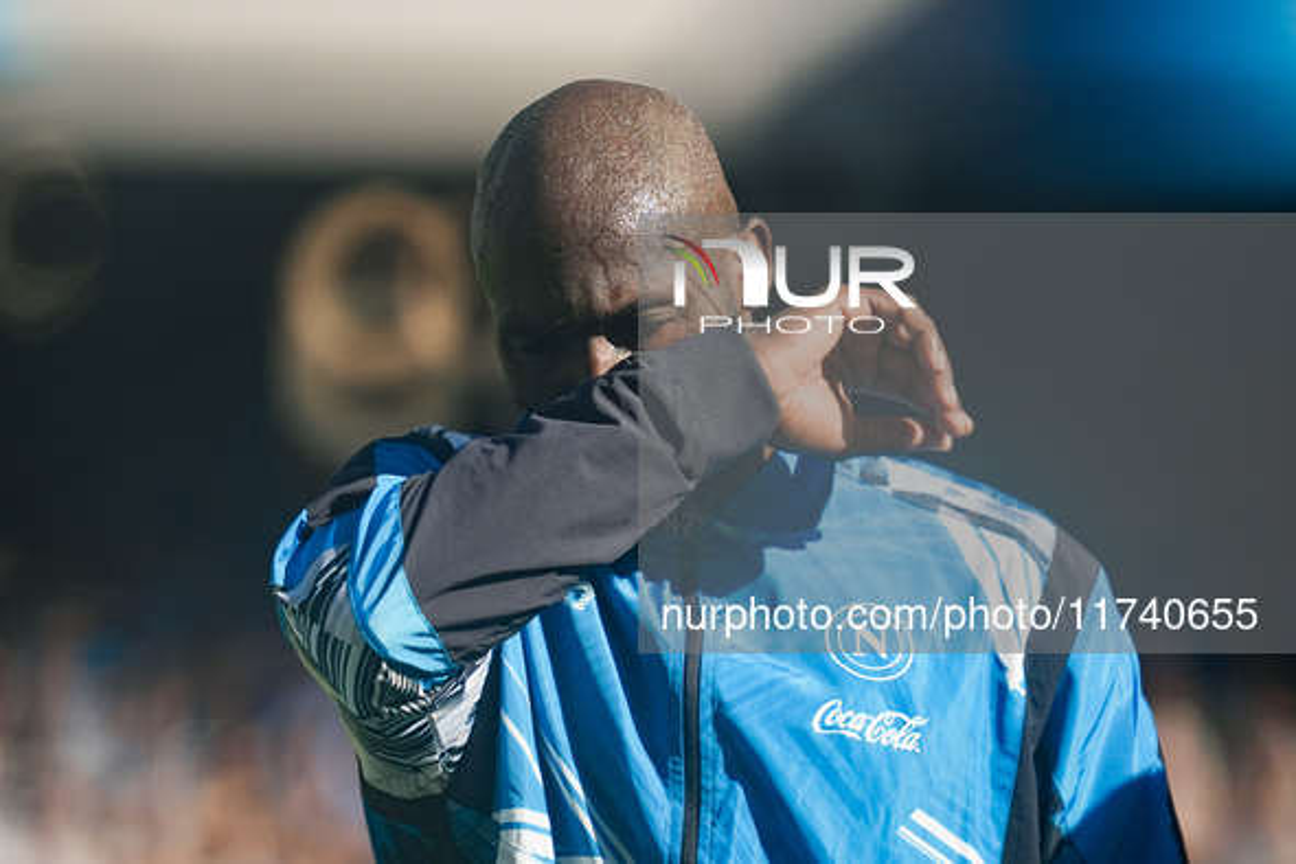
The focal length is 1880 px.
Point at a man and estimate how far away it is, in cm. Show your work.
Position in the image: (696, 529)
Opposite edges: (419, 430), (1176, 858)
Size in pixels = √((1176 - 419)² + (858 - 430)²) = 870 px
Real size ≈ 55.0 cm
Distance = focal length × real size / size in pixels = 1880 × 55.0 / 870 = 118.9 cm
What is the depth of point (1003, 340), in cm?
142.9
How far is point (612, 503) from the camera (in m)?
1.052
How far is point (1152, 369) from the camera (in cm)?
156.9
